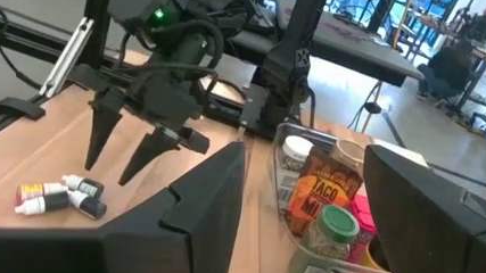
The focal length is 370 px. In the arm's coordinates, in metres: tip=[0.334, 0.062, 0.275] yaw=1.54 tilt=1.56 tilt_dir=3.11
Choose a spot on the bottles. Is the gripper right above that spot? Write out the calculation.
Bottles: at (60, 196)
Spot straight below the gripper: below the picture
Offset right in the picture ≈ -0.165 m
Offset up in the picture ≈ 0.241 m
Picture right, in the arm's axes = (cos(yaw), sin(yaw)) = (cos(1.54), sin(1.54)) = (0.031, 1.000)
Picture up, in the arm's axes = (-sin(yaw), cos(yaw)) = (-1.000, 0.031)
Move = offset right · picture right + offset up · picture up = -0.165 · (0.031, 1.000) + 0.241 · (-1.000, 0.031) = (-0.246, -0.158) m
Target = tip + move = (0.334, 0.062) + (-0.246, -0.158) = (0.088, -0.096) m
Length of the move = √((-0.246)² + (-0.158)²) = 0.292 m
Lined up (within 0.02 m)? 0.292 ≥ 0.02, so no
